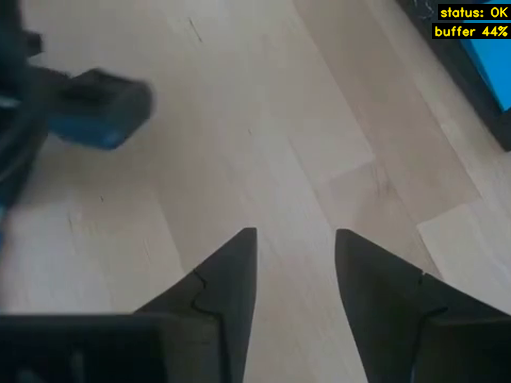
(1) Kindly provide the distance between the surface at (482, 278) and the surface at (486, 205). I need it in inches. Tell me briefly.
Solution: Roughly 1.8 in.
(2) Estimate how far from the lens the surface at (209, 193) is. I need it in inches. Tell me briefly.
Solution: It's roughly 8.8 in from the lens.
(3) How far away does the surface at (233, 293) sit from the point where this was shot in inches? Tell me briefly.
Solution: Around 2.6 in.
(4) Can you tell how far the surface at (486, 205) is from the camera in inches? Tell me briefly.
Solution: The depth is 8.2 in.
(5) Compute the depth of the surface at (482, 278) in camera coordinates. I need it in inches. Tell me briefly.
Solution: It's about 7.8 in away.
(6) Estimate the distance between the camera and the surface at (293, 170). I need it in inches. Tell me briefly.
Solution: Somewhere near 8.8 in.
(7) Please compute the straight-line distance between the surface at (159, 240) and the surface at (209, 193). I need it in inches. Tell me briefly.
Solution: Straight line: 1.7 in.
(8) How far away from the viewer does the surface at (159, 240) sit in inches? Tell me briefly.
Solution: 8.7 in from the camera.
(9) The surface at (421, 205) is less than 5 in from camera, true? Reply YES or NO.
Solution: NO.
